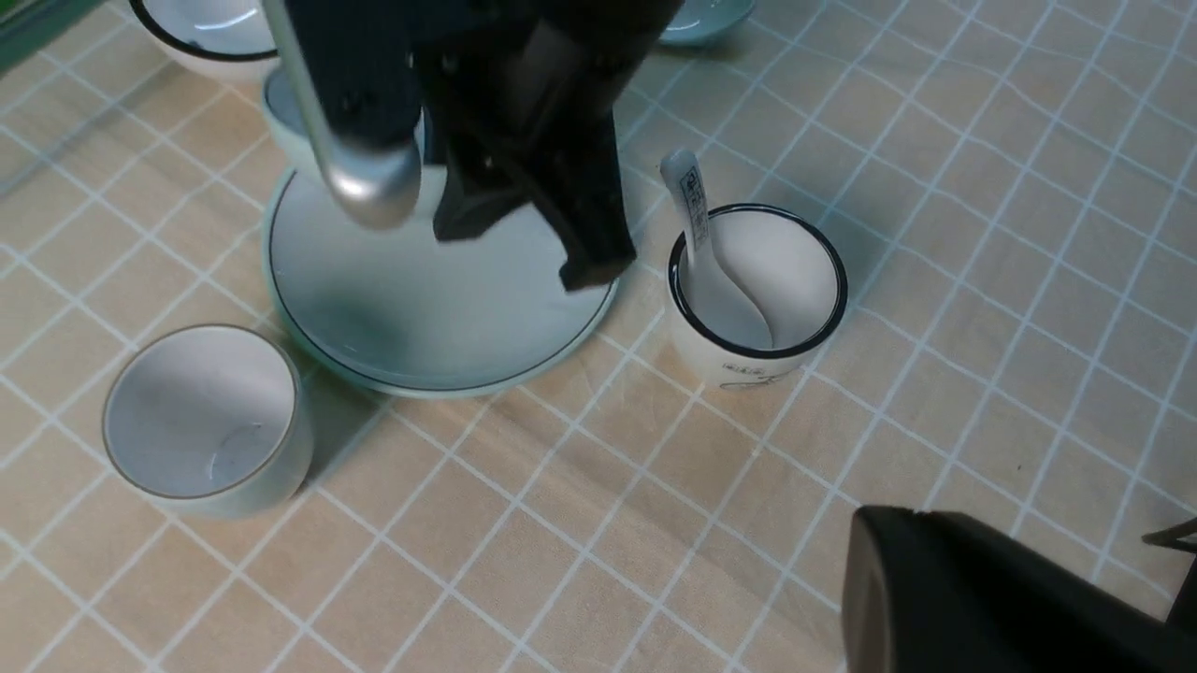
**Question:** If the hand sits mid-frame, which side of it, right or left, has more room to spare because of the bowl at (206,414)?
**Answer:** right

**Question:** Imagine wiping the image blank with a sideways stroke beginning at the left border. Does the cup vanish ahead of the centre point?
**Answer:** no

